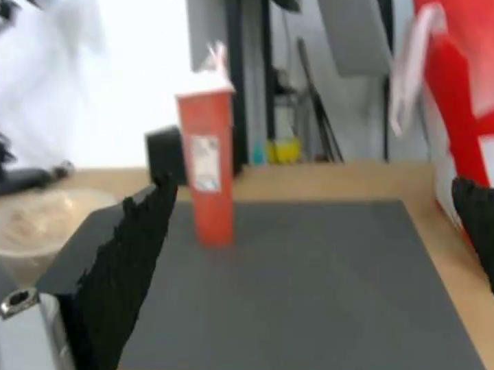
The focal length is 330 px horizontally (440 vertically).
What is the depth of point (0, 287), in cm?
44.3
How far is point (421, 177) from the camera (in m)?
0.76
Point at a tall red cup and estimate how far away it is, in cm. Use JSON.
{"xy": [204, 107], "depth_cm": 45.8}
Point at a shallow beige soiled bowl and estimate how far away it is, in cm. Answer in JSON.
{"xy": [23, 233], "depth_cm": 45.7}
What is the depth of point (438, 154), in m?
0.47
